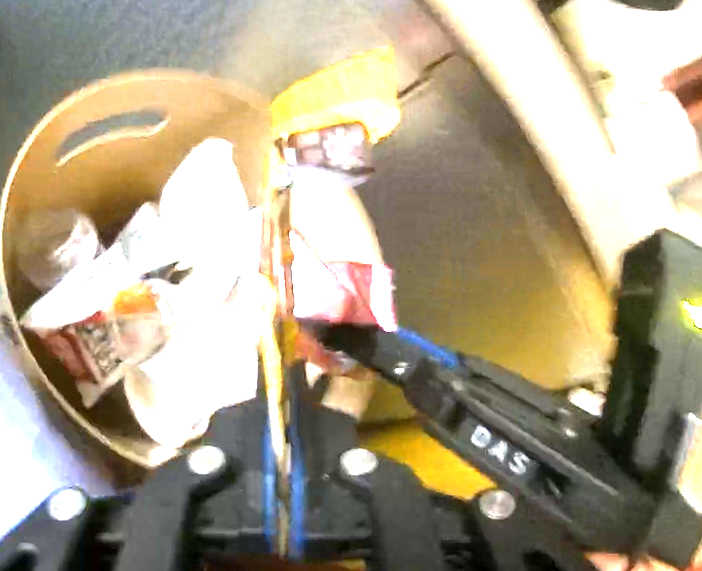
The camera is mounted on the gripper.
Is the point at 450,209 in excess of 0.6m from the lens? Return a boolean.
false
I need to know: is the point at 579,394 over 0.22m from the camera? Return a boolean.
true
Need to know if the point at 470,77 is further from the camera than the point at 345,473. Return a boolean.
true
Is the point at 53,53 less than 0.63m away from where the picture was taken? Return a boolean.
true
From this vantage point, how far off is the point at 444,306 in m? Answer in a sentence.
Its depth is about 0.422m.
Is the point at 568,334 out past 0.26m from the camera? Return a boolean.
true
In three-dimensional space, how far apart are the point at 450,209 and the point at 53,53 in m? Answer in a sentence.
I get 0.369m.
